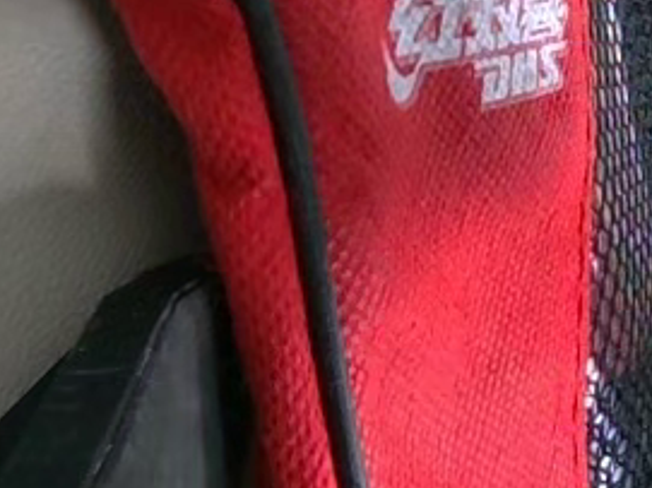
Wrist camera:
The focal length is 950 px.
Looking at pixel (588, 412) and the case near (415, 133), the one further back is pixel (588, 412).
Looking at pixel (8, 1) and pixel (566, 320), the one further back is pixel (566, 320).
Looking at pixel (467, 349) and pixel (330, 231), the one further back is pixel (467, 349).
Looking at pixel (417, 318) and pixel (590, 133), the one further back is pixel (590, 133).
